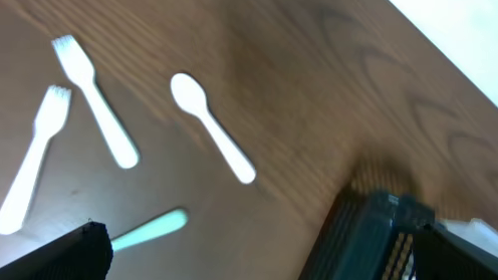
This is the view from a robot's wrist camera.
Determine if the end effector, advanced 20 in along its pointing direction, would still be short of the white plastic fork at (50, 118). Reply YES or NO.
NO

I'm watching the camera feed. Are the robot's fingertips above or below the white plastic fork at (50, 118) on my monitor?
below

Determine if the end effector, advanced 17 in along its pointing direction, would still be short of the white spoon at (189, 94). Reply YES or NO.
NO

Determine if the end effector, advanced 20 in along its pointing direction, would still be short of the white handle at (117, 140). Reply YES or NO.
NO

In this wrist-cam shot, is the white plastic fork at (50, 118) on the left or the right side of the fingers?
left

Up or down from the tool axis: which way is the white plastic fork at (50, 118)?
down

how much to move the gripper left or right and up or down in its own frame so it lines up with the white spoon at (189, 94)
84 mm left, 69 mm down

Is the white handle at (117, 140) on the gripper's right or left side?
left

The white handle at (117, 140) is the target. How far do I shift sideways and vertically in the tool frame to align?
160 mm left, 106 mm down

